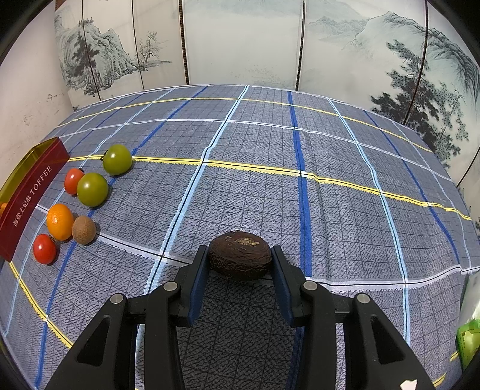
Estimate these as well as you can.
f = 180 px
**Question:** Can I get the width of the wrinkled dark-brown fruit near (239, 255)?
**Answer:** Roughly 3.8cm.

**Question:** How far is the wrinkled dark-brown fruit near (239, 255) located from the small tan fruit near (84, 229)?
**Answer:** Roughly 13.8cm.

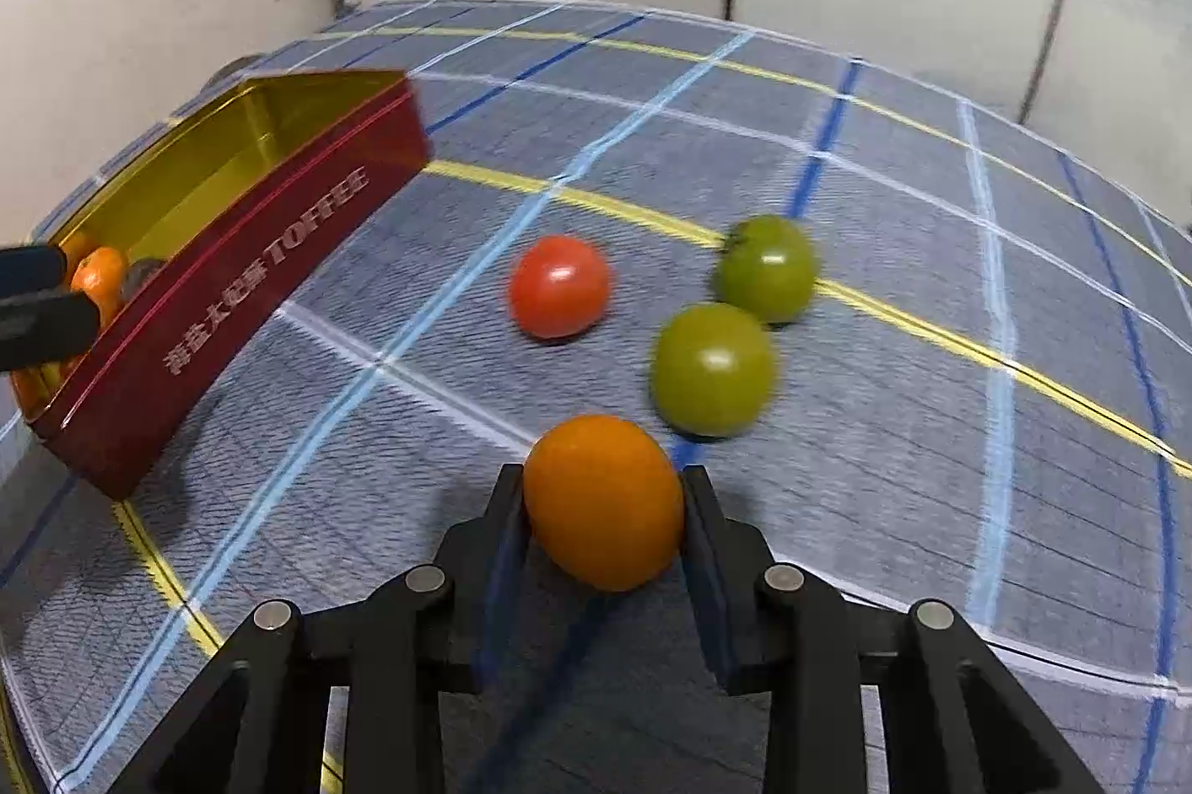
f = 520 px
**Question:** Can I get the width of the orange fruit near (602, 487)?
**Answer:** Roughly 3.2cm.

